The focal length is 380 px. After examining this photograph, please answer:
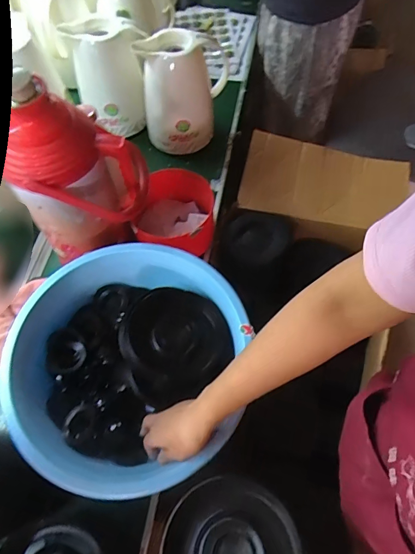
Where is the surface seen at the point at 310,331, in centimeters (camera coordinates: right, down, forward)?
(10.6, 5.6, 38.9)

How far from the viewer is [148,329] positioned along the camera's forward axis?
0.613 metres

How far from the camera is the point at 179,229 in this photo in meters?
0.817

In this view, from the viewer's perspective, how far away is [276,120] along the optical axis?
4.995 feet

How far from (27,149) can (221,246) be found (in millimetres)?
426

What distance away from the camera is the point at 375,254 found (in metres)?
0.322

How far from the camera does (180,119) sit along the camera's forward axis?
87.6 cm

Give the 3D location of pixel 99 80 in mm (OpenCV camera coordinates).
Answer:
(-254, -461, 887)

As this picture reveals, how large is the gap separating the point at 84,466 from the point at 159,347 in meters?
0.194

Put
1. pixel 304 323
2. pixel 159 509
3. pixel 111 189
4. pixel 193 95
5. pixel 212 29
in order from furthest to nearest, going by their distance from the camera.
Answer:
pixel 212 29 → pixel 193 95 → pixel 111 189 → pixel 159 509 → pixel 304 323

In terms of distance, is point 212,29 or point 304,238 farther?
point 212,29

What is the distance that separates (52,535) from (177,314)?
0.338 m

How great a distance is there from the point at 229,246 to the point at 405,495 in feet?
1.868

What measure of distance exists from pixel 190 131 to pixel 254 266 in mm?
365

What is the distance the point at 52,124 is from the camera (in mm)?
520

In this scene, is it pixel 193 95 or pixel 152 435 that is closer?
pixel 152 435

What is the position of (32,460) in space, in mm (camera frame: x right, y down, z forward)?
(-231, 242, 499)

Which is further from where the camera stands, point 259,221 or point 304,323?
point 259,221

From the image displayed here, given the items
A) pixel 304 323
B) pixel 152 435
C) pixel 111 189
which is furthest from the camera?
pixel 111 189

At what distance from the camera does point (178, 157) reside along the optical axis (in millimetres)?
983

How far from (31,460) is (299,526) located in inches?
23.50

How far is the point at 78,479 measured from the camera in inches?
19.61

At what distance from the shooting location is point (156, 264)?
0.664 m
